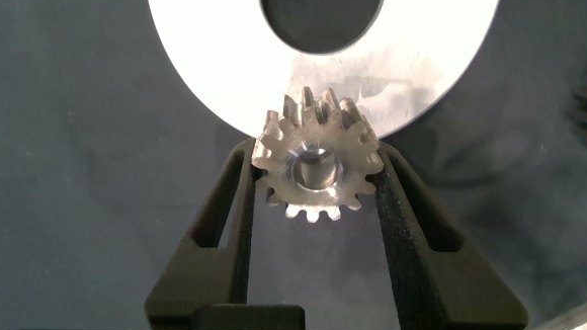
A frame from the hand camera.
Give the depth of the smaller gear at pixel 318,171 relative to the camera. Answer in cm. 11.2 cm
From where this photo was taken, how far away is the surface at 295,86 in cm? 14.7 cm
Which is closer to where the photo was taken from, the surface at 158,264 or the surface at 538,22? The surface at 538,22
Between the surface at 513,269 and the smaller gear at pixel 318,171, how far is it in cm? 16.5 cm
